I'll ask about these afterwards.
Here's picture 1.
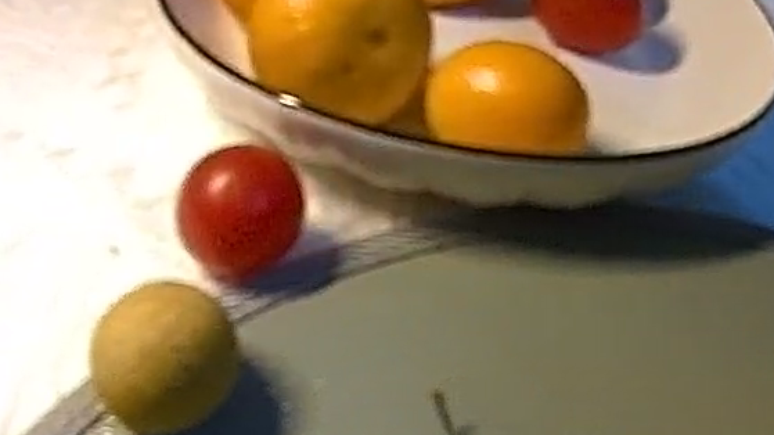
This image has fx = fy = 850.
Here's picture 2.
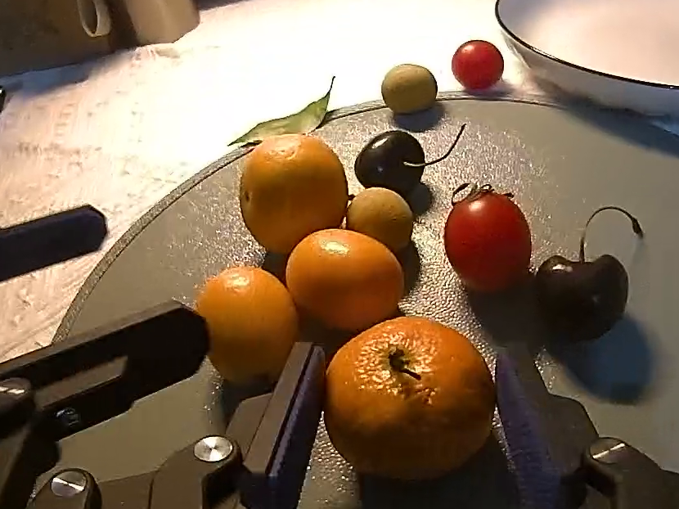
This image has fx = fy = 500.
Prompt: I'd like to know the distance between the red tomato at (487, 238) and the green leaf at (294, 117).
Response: From the red tomato at (487, 238) to the green leaf at (294, 117) it is 15.2 cm.

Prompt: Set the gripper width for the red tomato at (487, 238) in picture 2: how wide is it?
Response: The physical width of the red tomato at (487, 238) in picture 2 comes out to 2.8 cm.

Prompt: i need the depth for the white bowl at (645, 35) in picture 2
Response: The white bowl at (645, 35) in picture 2 sits 27.2 cm from the camera.

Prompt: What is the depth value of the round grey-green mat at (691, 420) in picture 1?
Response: The depth of the round grey-green mat at (691, 420) in picture 1 is 16.2 cm.

